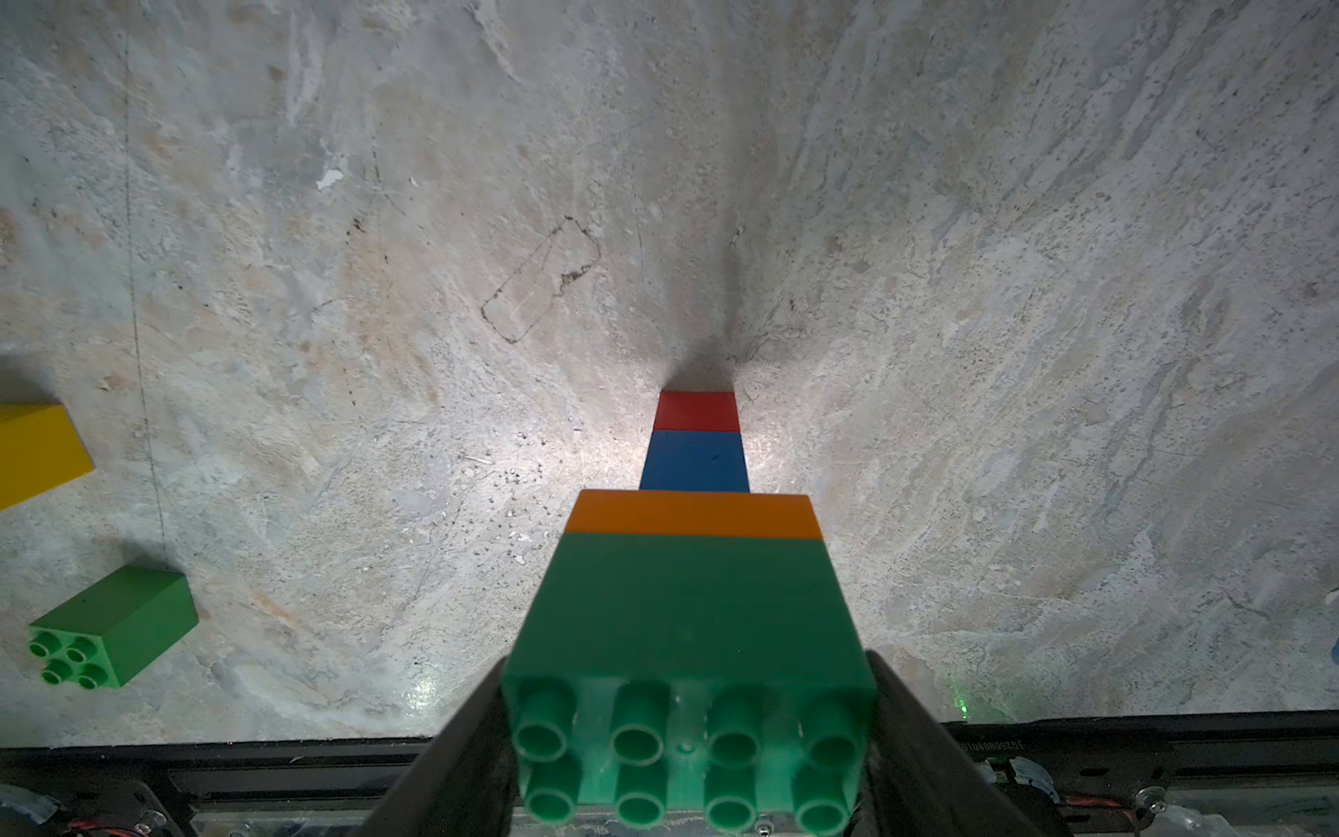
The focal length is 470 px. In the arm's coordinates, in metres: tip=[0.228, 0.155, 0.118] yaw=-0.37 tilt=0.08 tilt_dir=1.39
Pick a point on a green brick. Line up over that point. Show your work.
Green brick: at (692, 616)
Going straight down, the gripper lands at: (684, 681)
Error right in the picture: about 0.001 m
Error up in the picture: about 0.017 m
Picture right, in the arm's axes = (cos(yaw), sin(yaw)) = (cos(-0.37), sin(-0.37)) = (0.932, -0.362)
Picture up, in the arm's axes = (-sin(yaw), cos(yaw)) = (0.362, 0.932)
Move = error right * picture right + error up * picture up = 0.001 * (0.932, -0.362) + 0.017 * (0.362, 0.932) = (0.007, 0.015) m
New position = tip + move = (0.228, 0.155) + (0.007, 0.015) = (0.235, 0.170) m
Length of the move = sqrt(0.007^2 + 0.015^2) = 0.017 m
Lined up before the move (within 0.02 m)? 0.017 < 0.02, so yes
